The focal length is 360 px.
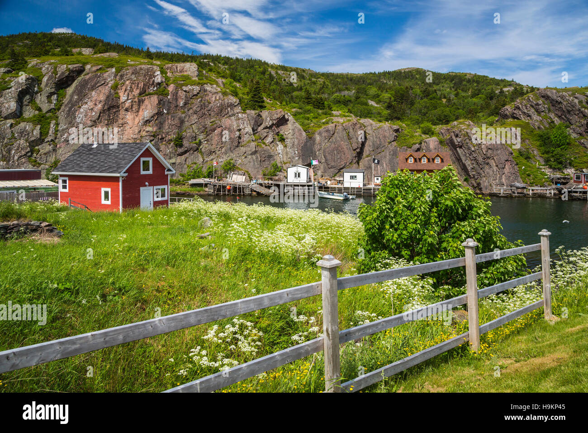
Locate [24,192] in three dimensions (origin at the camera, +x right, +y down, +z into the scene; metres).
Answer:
(-27.15, -2.44, 36.31)

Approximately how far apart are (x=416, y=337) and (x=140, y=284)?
5.85m

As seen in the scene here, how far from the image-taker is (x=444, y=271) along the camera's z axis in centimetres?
1045

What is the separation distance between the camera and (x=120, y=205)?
2953cm

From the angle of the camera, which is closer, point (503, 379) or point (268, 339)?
point (503, 379)

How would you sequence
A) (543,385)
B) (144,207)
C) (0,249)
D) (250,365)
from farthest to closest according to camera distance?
(144,207), (0,249), (543,385), (250,365)

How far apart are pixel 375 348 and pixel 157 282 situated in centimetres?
531

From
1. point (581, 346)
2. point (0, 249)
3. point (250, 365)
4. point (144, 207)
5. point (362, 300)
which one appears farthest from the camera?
point (144, 207)

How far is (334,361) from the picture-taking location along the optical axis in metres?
3.80

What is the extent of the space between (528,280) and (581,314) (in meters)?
1.64

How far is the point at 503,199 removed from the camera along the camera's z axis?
78.2 meters

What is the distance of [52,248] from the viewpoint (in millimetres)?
10836

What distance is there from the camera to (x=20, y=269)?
7.79m

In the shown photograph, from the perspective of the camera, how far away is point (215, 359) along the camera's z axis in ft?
17.6

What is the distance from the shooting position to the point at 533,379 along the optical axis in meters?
4.40

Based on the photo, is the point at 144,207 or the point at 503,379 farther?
the point at 144,207

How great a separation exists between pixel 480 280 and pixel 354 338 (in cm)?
748

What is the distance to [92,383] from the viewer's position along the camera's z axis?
4.47m

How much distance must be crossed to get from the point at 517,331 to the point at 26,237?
1411cm

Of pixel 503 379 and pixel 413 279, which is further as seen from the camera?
pixel 413 279

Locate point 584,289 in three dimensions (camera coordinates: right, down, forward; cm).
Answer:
(738, 186, 916)
